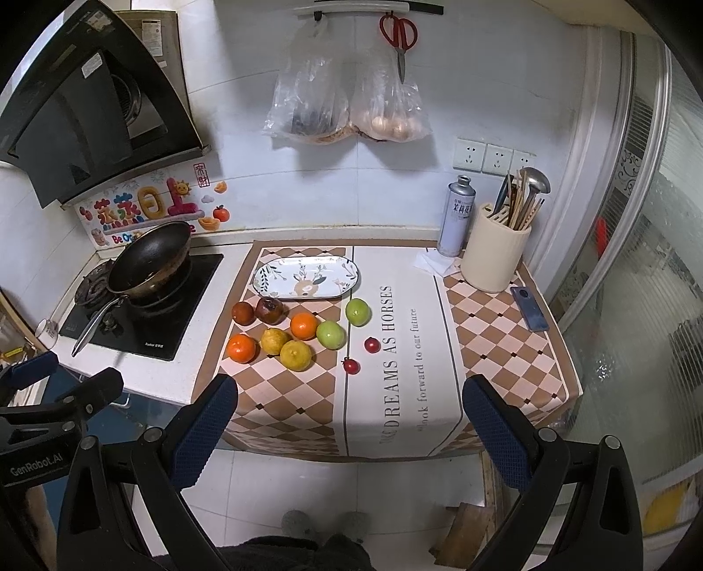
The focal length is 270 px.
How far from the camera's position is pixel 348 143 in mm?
626

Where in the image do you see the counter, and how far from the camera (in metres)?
(145,378), 0.511 metres

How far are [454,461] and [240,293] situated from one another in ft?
3.75

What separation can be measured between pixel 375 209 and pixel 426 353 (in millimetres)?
448

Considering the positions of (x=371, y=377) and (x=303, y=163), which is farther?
(x=303, y=163)

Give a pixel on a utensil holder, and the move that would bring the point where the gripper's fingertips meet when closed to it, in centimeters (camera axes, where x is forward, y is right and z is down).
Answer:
(494, 259), offset (47.4, 35.8, -13.2)

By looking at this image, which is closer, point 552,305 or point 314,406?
point 314,406

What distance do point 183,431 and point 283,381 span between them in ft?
1.57

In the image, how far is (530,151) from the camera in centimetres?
57.3

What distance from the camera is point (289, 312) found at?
649 mm

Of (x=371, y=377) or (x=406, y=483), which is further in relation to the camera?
(x=406, y=483)

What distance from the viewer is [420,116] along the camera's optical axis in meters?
0.48

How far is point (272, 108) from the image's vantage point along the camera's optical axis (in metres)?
0.45

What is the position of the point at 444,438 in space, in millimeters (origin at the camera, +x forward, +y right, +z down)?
(526, 212, 312)

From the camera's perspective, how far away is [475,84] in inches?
18.28

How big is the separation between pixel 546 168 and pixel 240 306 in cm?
95.4

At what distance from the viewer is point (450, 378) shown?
0.52 m

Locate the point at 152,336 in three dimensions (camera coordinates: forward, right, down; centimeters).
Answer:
(59.2, -53.7, 10.2)

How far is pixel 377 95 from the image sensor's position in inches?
17.90
